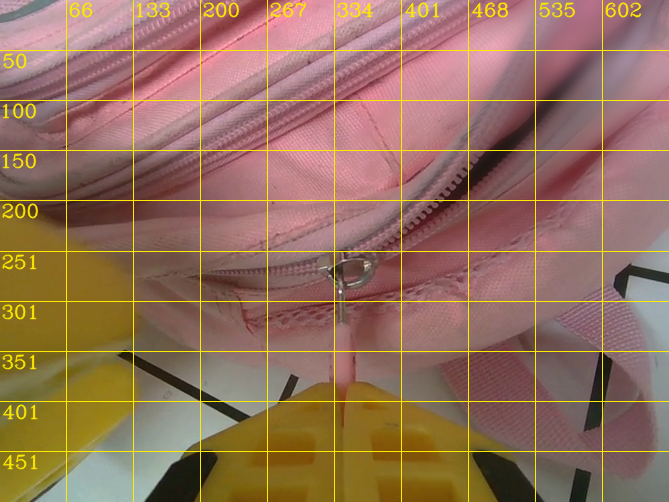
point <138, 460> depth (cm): 17
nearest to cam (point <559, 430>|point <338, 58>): point <338, 58>
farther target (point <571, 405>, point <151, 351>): point <151, 351>
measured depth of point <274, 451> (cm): 7
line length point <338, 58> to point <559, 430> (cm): 13
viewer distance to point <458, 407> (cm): 14
